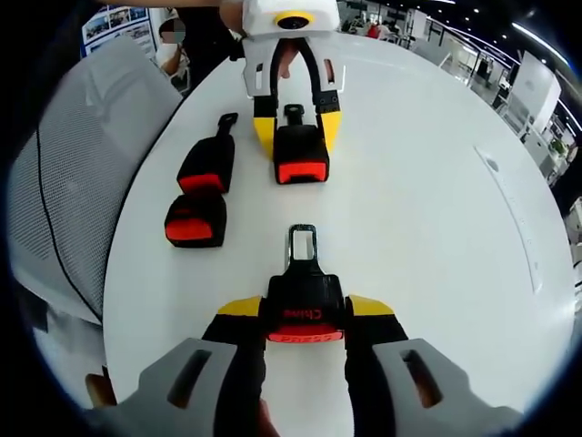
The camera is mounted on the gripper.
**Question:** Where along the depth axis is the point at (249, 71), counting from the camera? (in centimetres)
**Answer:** The camera is 14cm from the point at (249, 71).

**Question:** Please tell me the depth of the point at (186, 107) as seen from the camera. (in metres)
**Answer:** 0.31m, roughly.

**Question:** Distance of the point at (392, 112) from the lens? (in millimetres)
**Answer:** Its depth is about 281mm.

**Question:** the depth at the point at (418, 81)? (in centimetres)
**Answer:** Roughly 40cm.

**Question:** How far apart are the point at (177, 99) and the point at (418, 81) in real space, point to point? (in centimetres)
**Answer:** Roughly 67cm.

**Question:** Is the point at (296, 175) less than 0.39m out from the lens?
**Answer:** Yes.

